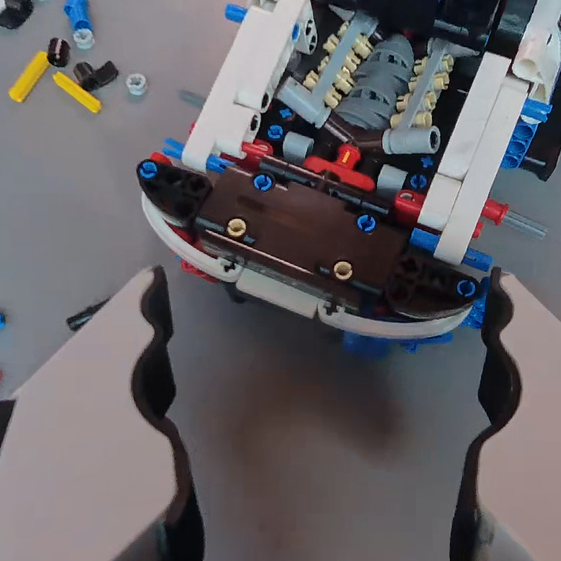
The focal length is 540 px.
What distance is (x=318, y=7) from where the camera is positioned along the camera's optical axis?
182 millimetres

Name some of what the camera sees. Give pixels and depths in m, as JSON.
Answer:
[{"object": "grey engine", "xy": [383, 87], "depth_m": 0.172}, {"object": "grey table", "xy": [313, 479], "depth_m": 0.158}, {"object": "lego car", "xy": [418, 24], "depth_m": 0.165}]

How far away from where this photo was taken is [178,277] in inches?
7.47

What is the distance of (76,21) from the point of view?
0.23m

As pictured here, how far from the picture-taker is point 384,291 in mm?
140

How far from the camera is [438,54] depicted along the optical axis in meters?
0.17

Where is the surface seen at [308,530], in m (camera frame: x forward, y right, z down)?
(0.152, 0.009, 0.073)

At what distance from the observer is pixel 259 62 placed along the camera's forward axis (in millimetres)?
173

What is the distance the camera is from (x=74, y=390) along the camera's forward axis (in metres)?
0.09

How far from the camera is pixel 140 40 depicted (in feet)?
0.77
